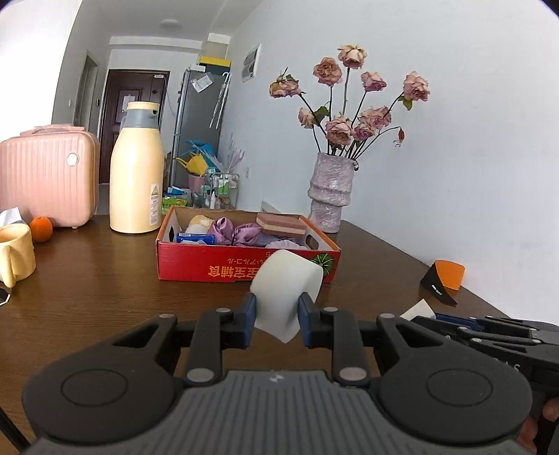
between the pink-and-brown layered sponge at pixel (281, 224) and the white foam cylinder at pixel (285, 285) which is further from camera
=> The pink-and-brown layered sponge
Depth to the red cardboard box at pixel (245, 268), please.
=> 16.8 inches
Does the camera see the pale yellow jug at pixel (137, 170) from a shorter distance than point (129, 78)? Answer yes or no.
=> Yes
Relative to the camera, is point (378, 397) nearer than point (341, 202)? Answer yes or no.
=> Yes
